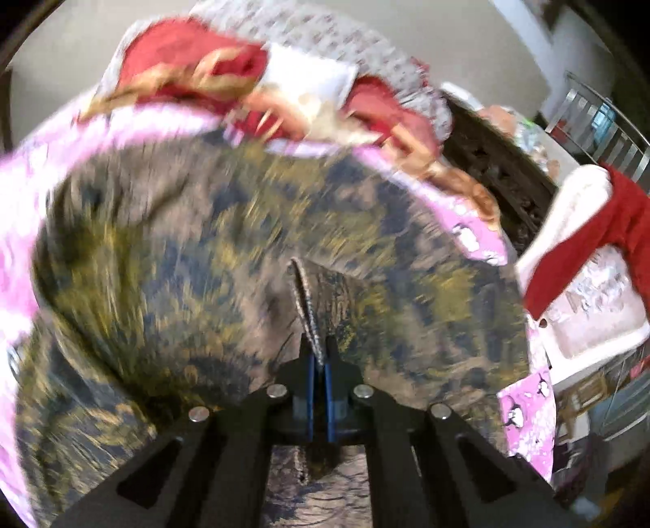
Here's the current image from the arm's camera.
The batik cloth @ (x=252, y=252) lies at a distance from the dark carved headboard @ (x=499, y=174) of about 1.144 meters.
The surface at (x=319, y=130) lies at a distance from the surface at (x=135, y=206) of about 0.224 meters.
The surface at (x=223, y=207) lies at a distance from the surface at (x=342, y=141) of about 0.221 meters.
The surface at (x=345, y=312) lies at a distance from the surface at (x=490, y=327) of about 0.170 meters.
